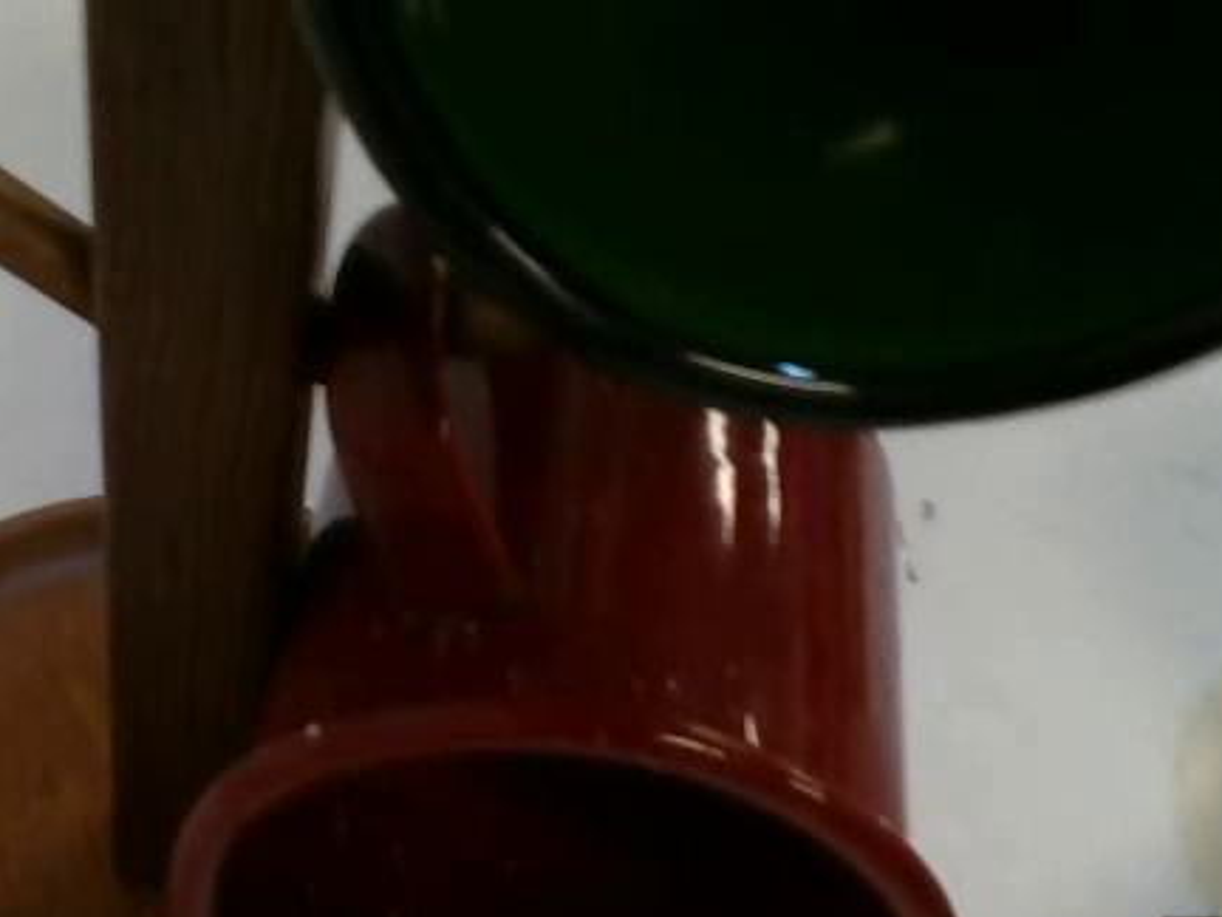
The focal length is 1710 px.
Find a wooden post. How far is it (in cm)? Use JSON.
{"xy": [207, 100], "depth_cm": 16.1}
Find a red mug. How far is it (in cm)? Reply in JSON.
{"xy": [578, 907], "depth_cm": 27.2}
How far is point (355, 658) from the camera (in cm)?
20.3
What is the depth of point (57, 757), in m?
0.305
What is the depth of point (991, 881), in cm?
33.5
